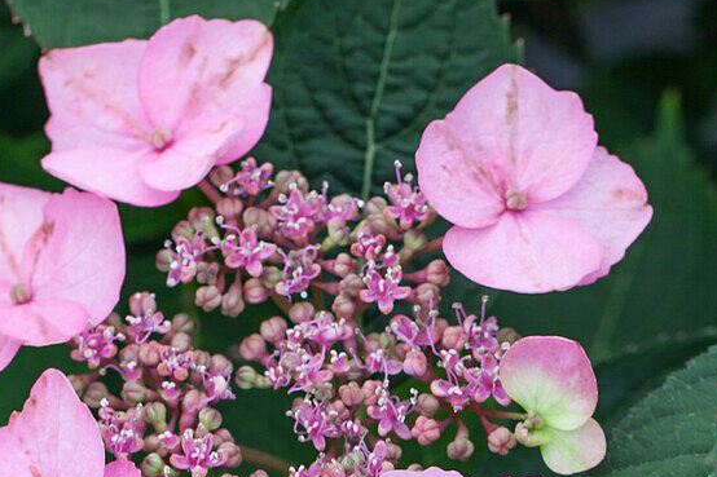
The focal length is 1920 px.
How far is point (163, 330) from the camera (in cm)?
31.2
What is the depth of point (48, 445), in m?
0.294
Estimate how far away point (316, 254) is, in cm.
31.5
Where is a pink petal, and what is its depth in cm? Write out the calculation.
Pixel: (524, 251)
Edges: (443, 250), (601, 252)
Size in pixels = √((601 − 443)² + (252 − 250)²) = 158 px
Physical size ≈ 2.5 cm
Distance = focal length × physical size / size in pixels = 1920 × 2.5 / 158 = 30.4 cm
